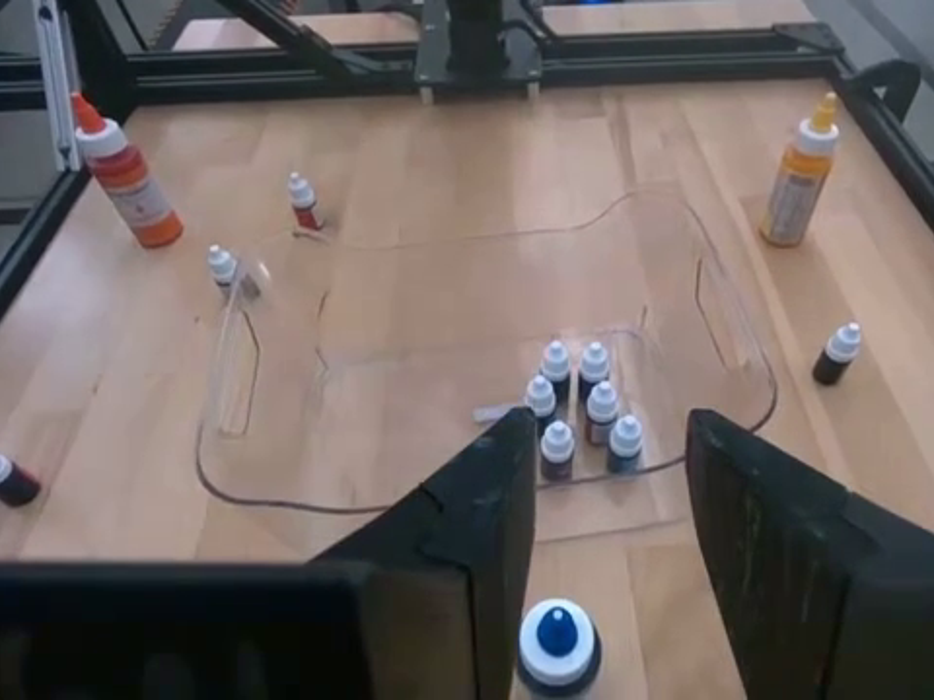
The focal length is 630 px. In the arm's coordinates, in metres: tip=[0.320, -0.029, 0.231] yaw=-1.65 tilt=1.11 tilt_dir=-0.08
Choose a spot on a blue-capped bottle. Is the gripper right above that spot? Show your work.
Blue-capped bottle: at (559, 642)
Where the gripper would land: below the picture
Offset right in the picture ≈ -0.007 m
Offset up in the picture ≈ 0.017 m
Picture right, in the arm's axes = (cos(yaw), sin(yaw)) = (cos(-1.65), sin(-1.65)) = (-0.079, -0.997)
Picture up, in the arm's axes = (-sin(yaw), cos(yaw)) = (0.997, -0.079)
Move = offset right · picture right + offset up · picture up = -0.007 · (-0.079, -0.997) + 0.017 · (0.997, -0.079) = (0.018, 0.006) m
New position = tip + move = (0.320, -0.029) + (0.018, 0.006) = (0.338, -0.023) m
Length of the move = √(0.018² + 0.006²) = 0.019 m
Lined up (within 0.02 m)? 0.019 < 0.02, so yes
